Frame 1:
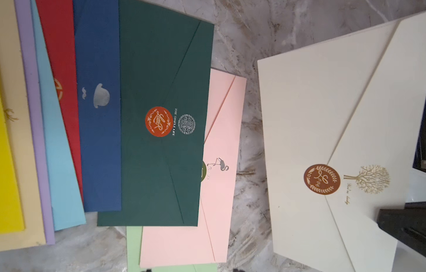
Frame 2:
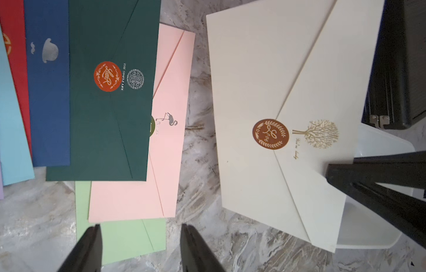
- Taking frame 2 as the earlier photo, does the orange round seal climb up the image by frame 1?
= no
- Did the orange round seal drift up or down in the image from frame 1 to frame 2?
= up
